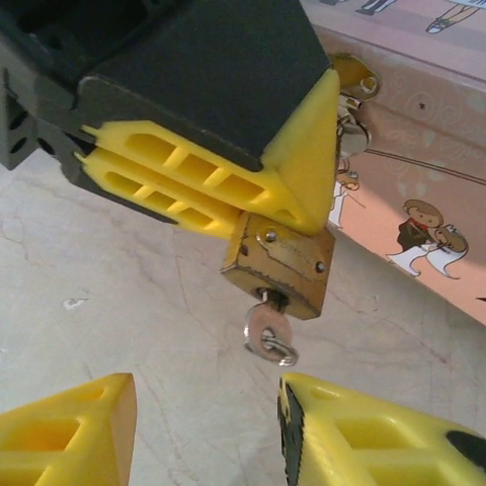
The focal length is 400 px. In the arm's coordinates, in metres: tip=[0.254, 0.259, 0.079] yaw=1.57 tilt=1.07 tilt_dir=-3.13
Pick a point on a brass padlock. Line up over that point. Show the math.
Brass padlock: at (280, 268)
Spot straight below the gripper: (211, 442)
Gap right in the picture ≈ 0.020 m
Gap up in the picture ≈ 0.028 m
Picture right, in the arm's axes = (cos(yaw), sin(yaw)) = (cos(1.57), sin(1.57)) = (0.001, 1.000)
Picture up, in the arm's axes = (-sin(yaw), cos(yaw)) = (-1.000, 0.001)
Move = gap right × picture right + gap up × picture up = 0.020 × (0.001, 1.000) + 0.028 × (-1.000, 0.001) = (-0.028, 0.020) m
Goal = tip + move = (0.254, 0.259) + (-0.028, 0.020) = (0.226, 0.279) m
Distance to move = √((-0.028)² + 0.020²) = 0.034 m
Lined up before moving (within 0.02 m)? 0.034 ≥ 0.02, so no
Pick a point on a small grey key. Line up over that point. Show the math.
Small grey key: at (266, 332)
Spot straight below the gripper: (211, 442)
Gap right in the picture ≈ 0.016 m
Gap up in the picture ≈ 0.015 m
Picture right, in the arm's axes = (cos(yaw), sin(yaw)) = (cos(1.57), sin(1.57)) = (0.001, 1.000)
Picture up, in the arm's axes = (-sin(yaw), cos(yaw)) = (-1.000, 0.001)
Move = gap right × picture right + gap up × picture up = 0.016 × (0.001, 1.000) + 0.015 × (-1.000, 0.001) = (-0.015, 0.016) m
Goal = tip + move = (0.254, 0.259) + (-0.015, 0.016) = (0.239, 0.275) m
Distance to move = √((-0.015)² + 0.016²) = 0.022 m
Lined up before moving (within 0.02 m)? 0.022 ≥ 0.02, so no
